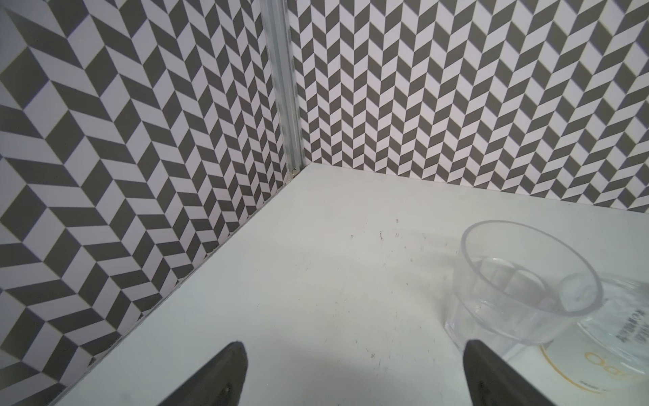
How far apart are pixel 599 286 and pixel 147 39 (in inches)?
17.14

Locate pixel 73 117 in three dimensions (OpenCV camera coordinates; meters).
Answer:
(-0.231, -0.079, 0.198)

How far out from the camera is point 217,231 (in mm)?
373

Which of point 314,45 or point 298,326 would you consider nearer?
point 298,326

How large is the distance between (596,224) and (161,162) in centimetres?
61.2

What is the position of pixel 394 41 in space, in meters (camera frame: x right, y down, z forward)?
(0.090, -0.261, 0.367)

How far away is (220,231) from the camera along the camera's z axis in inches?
14.99

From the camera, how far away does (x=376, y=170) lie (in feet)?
1.61

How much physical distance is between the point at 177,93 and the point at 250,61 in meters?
0.15

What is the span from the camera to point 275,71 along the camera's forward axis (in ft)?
1.40

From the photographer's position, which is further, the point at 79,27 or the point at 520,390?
the point at 79,27

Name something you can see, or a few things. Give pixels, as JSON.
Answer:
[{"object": "clear plastic cup", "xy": [520, 280]}]

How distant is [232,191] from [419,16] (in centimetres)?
39.3

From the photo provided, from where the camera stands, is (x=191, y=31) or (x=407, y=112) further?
(x=407, y=112)

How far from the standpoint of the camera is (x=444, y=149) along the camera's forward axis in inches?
17.02

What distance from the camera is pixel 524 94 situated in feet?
1.17

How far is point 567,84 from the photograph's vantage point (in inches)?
13.19

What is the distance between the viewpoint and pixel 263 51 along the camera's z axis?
0.40 meters
